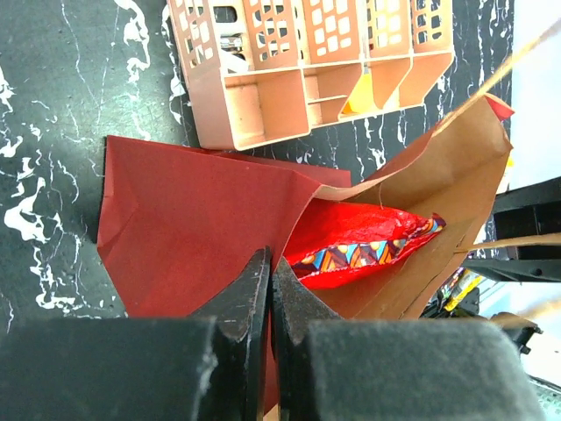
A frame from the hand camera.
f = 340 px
<question>Check if the point at (x=127, y=39) is closer to camera than the point at (x=215, y=304).</question>
<answer>no</answer>
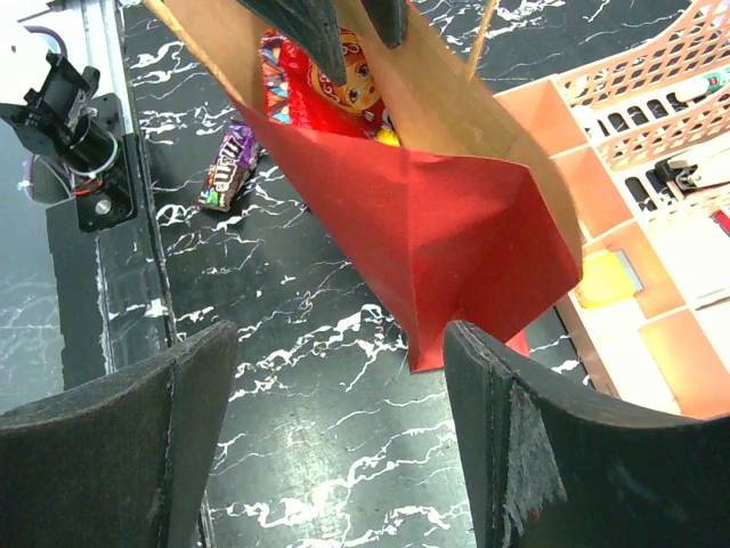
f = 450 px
<question>Check if the point at (x=324, y=484) is closer to camera than the point at (x=584, y=41).</question>
<answer>yes</answer>
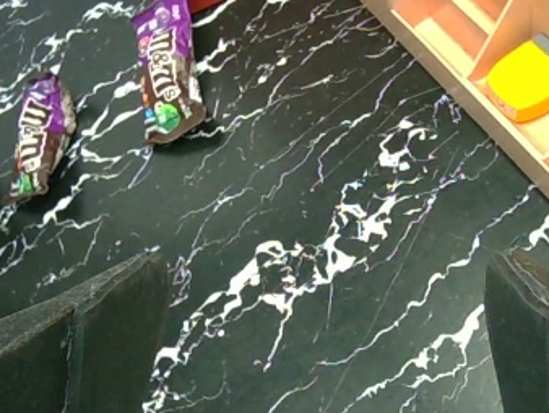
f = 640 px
<question>Check if the point at (x=544, y=316) is closer to camera than the point at (x=96, y=234).</question>
<answer>yes</answer>
